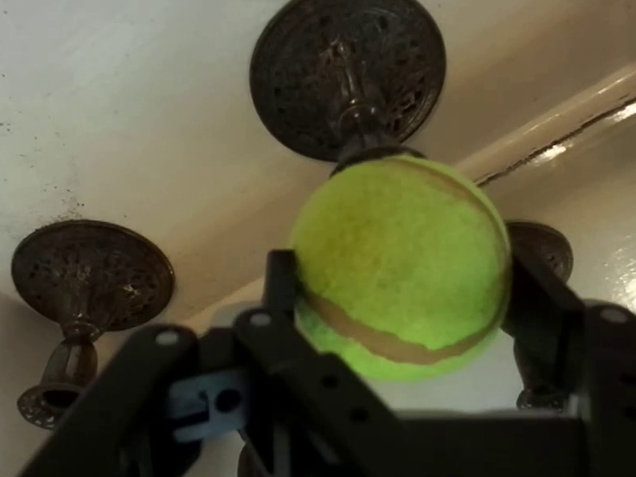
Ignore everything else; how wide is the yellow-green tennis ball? Just about 5.3 cm.
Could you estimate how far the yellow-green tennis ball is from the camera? Looks like 14.0 cm.
